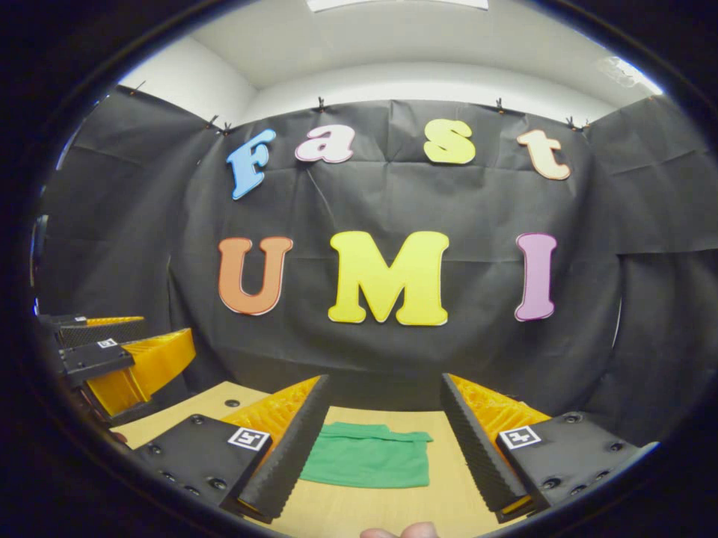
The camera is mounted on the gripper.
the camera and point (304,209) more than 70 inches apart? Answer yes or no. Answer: No
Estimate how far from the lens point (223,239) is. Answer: 31.6 inches
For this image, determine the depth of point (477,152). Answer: 29.1 inches
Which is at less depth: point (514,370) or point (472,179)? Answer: Point (514,370)
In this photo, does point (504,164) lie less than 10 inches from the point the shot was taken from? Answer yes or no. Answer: No
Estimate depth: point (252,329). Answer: 28.6 inches
